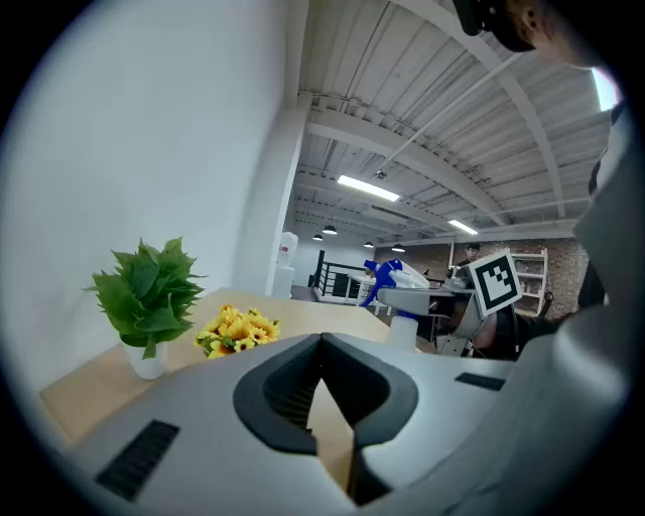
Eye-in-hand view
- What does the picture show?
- A fisheye view over a gripper shows a wooden table with a potted plant and yellow flowers in a large white room.
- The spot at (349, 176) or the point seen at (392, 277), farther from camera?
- The spot at (349, 176)
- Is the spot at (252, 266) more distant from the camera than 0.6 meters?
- Yes
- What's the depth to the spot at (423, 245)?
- Around 4.21 meters
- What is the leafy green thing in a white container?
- It is a potted plant.
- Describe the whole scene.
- A grey gripper with black fingers is in front of a light wooden table holding a green plant in a white pot and a bunch of yellow flowers. Behind it is an open room with a white beamed ceiling, bright lights, a brick wall and white shelves. Part of a person's head is at the top right, and another person is in the background near a black-and-white square marker.
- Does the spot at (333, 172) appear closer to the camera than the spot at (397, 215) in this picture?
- Yes
